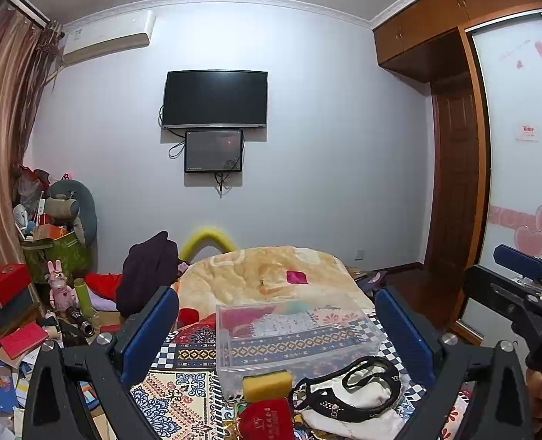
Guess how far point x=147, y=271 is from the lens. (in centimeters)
84.9 centimeters.
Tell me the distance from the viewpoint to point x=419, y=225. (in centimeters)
213.0 centimeters.
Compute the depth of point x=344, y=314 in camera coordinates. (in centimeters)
43.0 centimeters.
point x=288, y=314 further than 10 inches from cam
Yes.
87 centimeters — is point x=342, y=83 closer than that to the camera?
No.
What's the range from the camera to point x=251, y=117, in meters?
1.511 meters.
